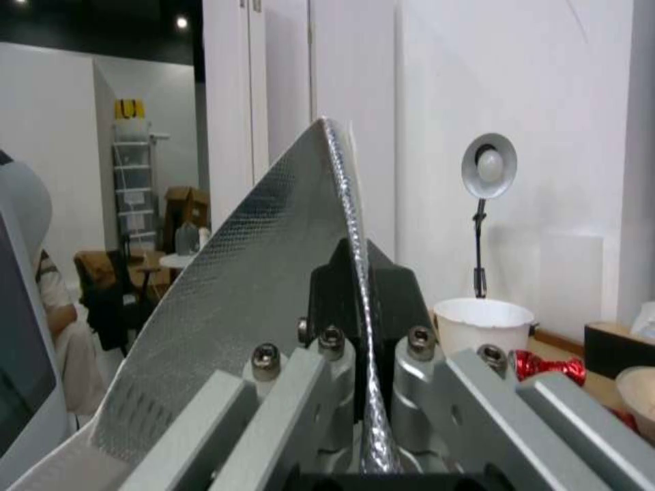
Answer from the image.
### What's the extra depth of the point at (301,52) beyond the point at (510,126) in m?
approx. 0.177 meters

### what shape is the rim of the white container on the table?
the rim is round.

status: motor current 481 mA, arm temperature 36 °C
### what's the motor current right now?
the motor current is 481 mA.

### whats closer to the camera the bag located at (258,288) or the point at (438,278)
the bag located at (258,288)

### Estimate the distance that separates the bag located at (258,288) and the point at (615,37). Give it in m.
approx. 1.003 meters

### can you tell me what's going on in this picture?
a metal gripper is holding a shiny silver sheet or bag in a room with white walls, with a lamp, a white container and a shiny red item on a table to the right.

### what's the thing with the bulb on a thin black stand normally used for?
lighting up a space

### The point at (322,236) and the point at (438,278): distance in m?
approx. 1.284 meters

